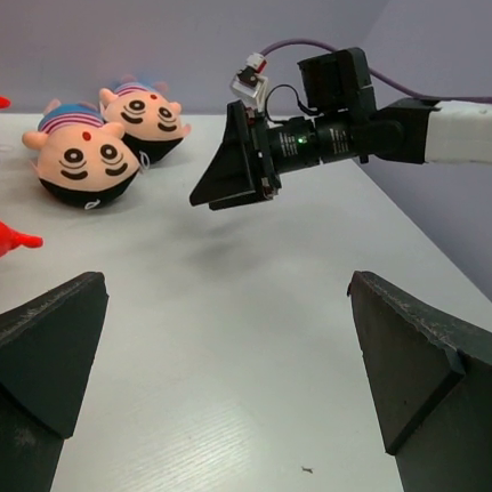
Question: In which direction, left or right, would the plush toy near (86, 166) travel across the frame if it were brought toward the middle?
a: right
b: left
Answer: a

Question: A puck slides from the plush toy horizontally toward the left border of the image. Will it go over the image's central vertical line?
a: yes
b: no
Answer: b

